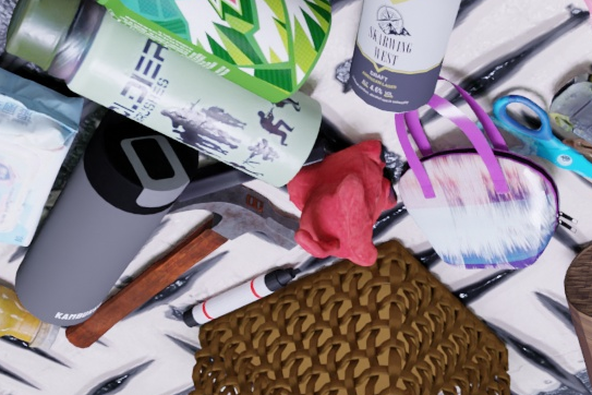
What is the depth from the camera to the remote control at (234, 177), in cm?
83.8
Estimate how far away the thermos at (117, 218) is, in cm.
84.9
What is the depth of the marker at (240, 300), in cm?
98.1
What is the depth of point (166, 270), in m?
0.95
